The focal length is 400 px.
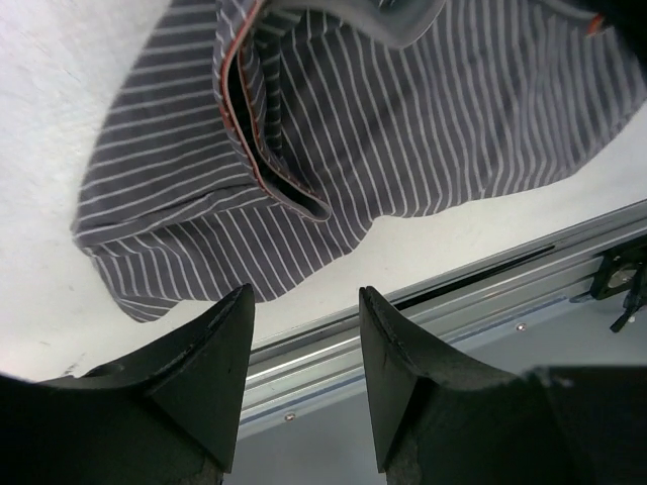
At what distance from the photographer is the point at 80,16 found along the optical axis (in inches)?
5.64

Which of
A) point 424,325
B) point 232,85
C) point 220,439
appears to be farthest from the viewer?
point 424,325

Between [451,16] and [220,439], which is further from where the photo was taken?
[451,16]

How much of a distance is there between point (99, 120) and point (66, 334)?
13.7cm

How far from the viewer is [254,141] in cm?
16.1

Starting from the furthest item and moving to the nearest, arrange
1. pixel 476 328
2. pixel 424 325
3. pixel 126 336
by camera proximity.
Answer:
pixel 476 328 > pixel 424 325 > pixel 126 336

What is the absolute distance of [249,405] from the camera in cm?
34.5

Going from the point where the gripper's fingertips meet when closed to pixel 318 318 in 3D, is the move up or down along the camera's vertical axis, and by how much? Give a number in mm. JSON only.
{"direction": "down", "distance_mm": 36}

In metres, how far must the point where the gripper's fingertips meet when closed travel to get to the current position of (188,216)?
0.077

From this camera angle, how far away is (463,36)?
187mm

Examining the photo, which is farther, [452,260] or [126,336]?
[452,260]

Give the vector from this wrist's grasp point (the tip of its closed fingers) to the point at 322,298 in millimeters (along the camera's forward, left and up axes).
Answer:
(132, -6, -19)

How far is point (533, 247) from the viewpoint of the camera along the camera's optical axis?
321mm

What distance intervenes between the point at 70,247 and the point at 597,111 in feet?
0.923

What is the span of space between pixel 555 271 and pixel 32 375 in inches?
16.15

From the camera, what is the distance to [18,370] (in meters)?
0.240

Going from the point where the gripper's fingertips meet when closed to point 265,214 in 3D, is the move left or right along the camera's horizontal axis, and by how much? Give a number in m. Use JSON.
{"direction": "left", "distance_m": 0.025}

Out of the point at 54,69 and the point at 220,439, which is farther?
the point at 54,69

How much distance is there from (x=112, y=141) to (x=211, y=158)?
0.042 meters

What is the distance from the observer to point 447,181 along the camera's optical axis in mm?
207

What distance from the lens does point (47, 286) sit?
0.209m

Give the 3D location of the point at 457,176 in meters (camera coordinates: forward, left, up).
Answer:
(0.207, -0.071, 0.037)

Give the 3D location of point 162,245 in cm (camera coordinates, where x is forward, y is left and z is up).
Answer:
(19.5, 7.8, 0.1)

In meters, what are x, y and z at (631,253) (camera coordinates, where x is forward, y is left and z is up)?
(0.358, -0.283, -0.005)

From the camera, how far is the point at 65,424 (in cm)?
4.6

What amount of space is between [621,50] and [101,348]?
0.331 metres

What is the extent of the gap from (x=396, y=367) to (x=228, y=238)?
0.150 m
